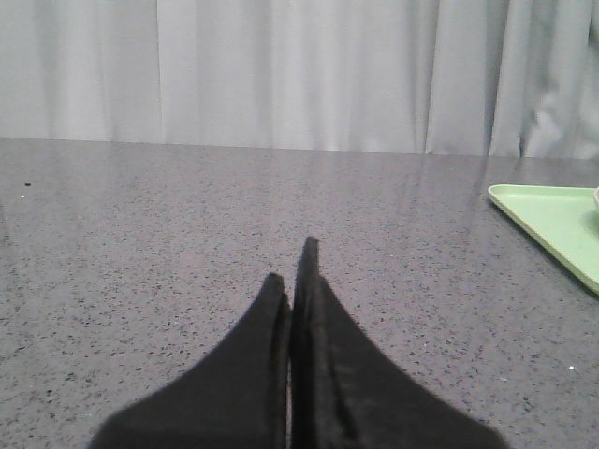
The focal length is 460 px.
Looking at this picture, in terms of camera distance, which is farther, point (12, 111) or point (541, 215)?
point (12, 111)

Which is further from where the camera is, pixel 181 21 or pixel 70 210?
pixel 181 21

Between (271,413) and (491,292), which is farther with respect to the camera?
(491,292)

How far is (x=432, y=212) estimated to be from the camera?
0.499 metres

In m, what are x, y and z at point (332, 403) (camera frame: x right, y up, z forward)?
(0.004, -0.028, 0.064)

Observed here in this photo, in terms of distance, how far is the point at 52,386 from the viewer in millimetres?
233

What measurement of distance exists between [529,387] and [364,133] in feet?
1.864

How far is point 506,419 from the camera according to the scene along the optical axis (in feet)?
0.738

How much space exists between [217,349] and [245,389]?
0.016m

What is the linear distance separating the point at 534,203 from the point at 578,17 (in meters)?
0.370

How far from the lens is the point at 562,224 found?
1.559 ft

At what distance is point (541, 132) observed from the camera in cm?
77.6

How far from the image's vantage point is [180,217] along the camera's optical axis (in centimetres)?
45.8

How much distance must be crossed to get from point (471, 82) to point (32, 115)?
0.713 meters

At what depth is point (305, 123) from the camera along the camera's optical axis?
2.509 ft

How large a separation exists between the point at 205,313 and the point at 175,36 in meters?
0.542

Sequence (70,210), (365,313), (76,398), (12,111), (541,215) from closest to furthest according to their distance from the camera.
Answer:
(76,398) < (365,313) < (70,210) < (541,215) < (12,111)

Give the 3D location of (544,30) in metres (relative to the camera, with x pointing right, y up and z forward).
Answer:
(0.388, 0.276, 0.736)

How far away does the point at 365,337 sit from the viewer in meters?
0.083

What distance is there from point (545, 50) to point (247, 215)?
585 mm

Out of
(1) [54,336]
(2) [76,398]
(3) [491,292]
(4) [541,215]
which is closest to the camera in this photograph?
(2) [76,398]

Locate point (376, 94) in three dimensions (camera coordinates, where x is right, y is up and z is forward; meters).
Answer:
(0.125, 0.179, 0.750)

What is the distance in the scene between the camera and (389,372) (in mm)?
71
